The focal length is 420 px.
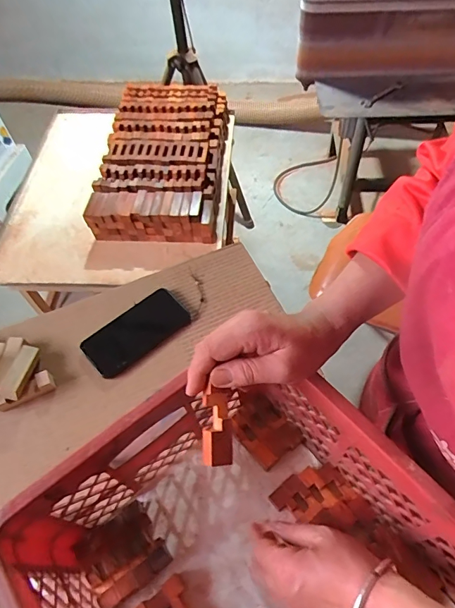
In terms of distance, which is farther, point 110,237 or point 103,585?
point 110,237

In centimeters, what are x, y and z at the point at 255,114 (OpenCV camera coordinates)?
(15.1, -100.0, 226.8)

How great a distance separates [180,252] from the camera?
1.04 m

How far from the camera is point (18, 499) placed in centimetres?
36.2

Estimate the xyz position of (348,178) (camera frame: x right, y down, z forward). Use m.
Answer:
(0.467, -0.479, 1.610)

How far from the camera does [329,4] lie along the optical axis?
1211 millimetres

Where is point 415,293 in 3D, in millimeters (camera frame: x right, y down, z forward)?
(123, -7, 270)

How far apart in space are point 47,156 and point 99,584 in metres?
1.20

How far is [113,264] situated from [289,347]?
75.5 cm

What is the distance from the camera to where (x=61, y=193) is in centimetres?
119.8

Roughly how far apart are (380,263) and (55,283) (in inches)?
32.96

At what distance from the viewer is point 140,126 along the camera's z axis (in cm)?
120.8

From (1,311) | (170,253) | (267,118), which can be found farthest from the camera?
(267,118)

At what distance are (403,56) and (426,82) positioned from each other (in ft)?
0.36

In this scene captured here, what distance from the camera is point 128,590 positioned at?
17.51 inches

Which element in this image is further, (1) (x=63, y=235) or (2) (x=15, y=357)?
(1) (x=63, y=235)

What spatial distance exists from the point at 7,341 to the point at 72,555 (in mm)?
320

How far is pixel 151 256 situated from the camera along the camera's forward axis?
40.82 inches

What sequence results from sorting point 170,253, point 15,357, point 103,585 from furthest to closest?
point 170,253 > point 15,357 > point 103,585

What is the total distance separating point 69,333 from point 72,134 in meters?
0.93

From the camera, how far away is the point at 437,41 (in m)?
1.27

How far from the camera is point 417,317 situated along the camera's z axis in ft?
0.90

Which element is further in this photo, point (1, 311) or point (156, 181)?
point (1, 311)
